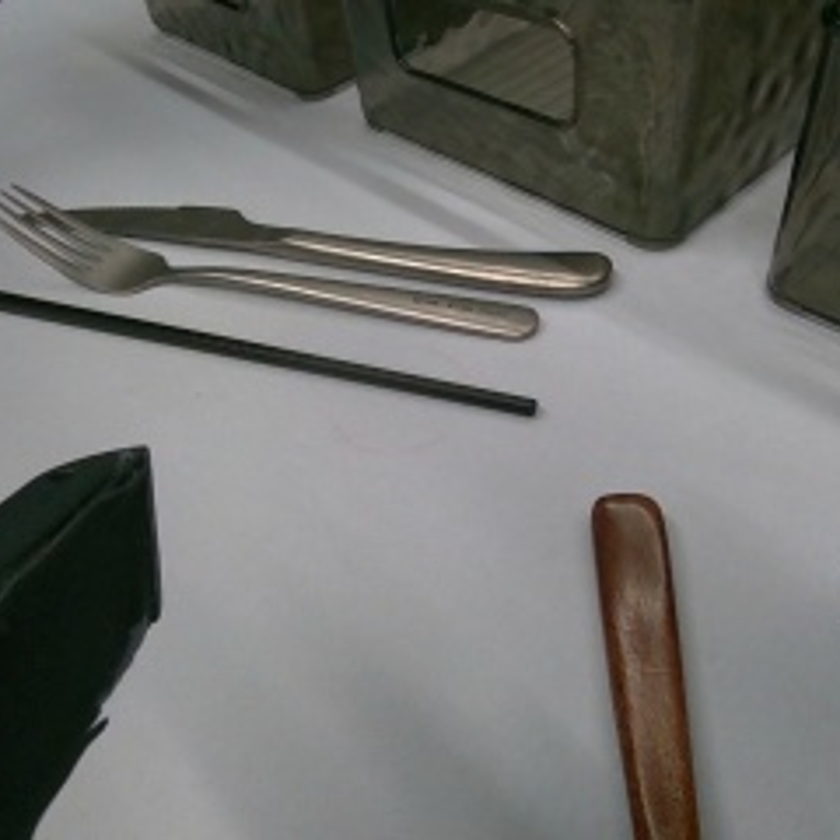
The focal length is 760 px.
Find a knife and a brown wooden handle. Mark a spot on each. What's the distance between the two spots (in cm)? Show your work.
Knife: pixel (523, 271), depth ≈ 23.0 cm
Brown wooden handle: pixel (635, 586), depth ≈ 15.7 cm
Difference across the image ≈ 8.0 cm
Depth difference = 23.0 - 15.7 = 7.3 cm
Distance = √(difference across the image² + depth difference²) = √(8.0² + 7.3²) = 10.8 cm
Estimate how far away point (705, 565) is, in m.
0.163
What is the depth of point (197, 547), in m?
0.185
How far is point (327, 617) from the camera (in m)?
0.168
